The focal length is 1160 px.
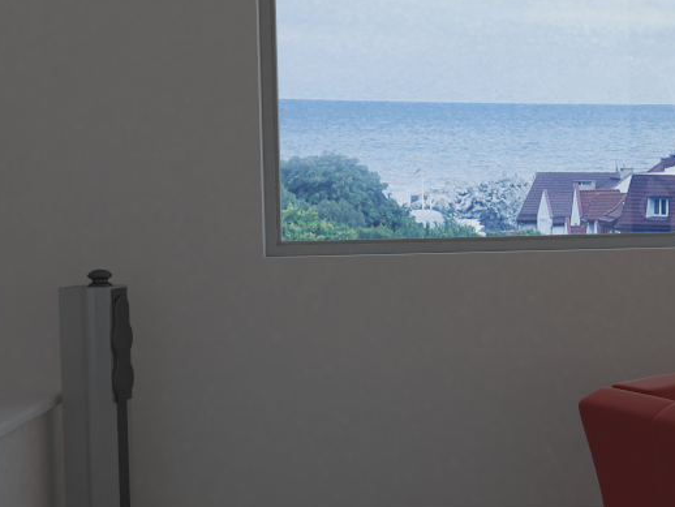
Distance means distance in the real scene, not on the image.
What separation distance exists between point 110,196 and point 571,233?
2142 millimetres

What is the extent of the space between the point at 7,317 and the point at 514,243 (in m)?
2.35

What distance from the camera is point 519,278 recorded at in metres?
5.29

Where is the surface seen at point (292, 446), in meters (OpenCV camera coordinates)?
(-0.20, 0.89, 5.38)

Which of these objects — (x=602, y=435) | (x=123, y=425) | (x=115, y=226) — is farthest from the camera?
(x=115, y=226)

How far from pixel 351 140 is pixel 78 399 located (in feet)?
5.52

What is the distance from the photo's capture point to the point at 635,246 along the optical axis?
5.35 m

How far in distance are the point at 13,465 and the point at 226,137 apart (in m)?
1.70

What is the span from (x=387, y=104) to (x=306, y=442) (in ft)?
5.29

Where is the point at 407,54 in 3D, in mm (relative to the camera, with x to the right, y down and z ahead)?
(328, -935, 5406)

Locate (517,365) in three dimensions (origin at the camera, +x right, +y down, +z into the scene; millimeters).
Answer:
(836, 520, 5308)

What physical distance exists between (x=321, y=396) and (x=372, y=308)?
47cm

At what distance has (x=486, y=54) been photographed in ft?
17.7

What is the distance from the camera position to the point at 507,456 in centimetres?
533

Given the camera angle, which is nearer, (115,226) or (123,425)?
(123,425)

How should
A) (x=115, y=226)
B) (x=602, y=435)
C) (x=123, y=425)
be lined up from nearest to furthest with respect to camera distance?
(x=602, y=435) → (x=123, y=425) → (x=115, y=226)

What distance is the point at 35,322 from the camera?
17.8ft

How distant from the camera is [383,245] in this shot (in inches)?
213

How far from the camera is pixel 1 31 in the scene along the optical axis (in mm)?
5379

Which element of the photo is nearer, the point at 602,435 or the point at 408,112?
the point at 602,435

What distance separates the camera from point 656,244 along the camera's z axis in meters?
5.35

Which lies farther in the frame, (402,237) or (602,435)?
(402,237)

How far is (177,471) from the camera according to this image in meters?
5.42
